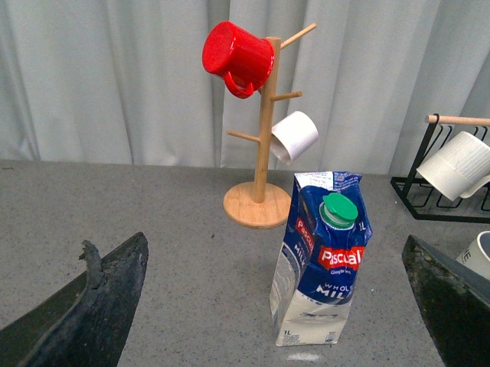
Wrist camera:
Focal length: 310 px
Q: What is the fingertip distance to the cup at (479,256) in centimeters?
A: 40.2 cm
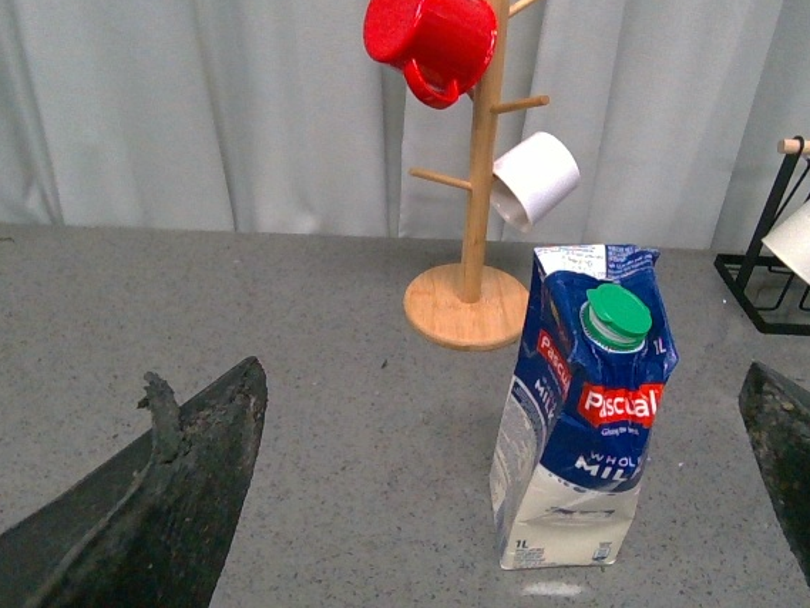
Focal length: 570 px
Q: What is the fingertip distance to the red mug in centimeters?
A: 32.3 cm
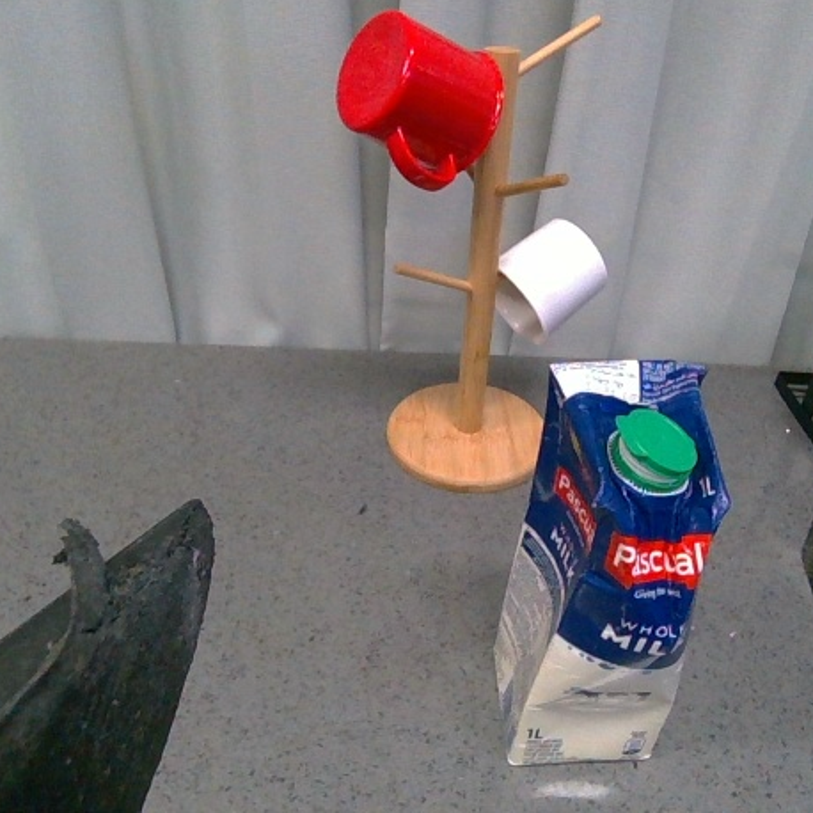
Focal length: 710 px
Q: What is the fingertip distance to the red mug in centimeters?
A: 32.3 cm
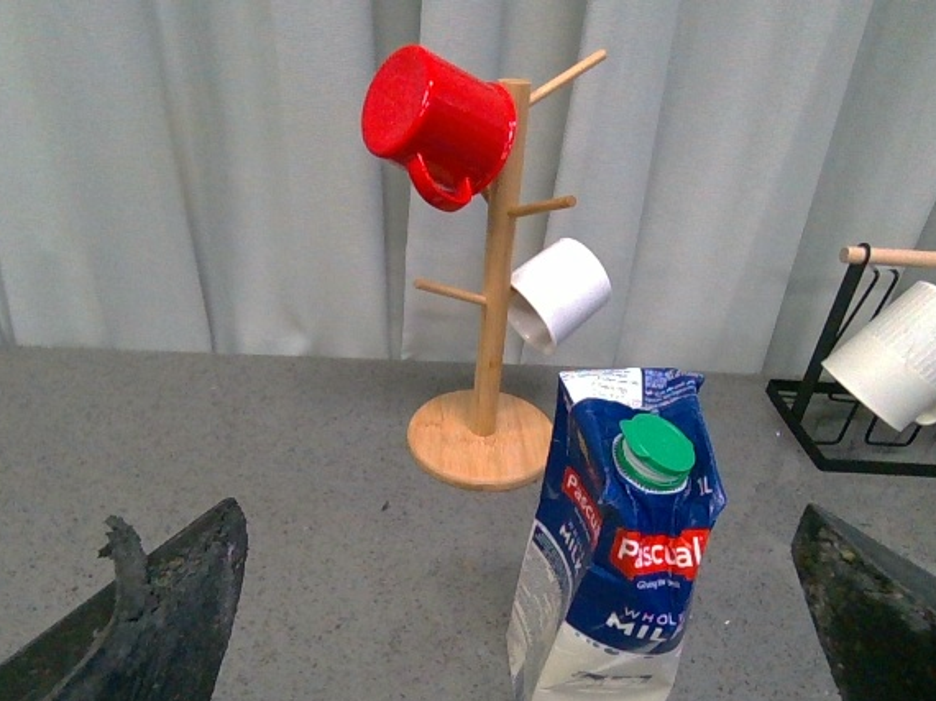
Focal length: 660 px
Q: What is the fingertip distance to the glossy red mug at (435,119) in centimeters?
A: 32.3 cm
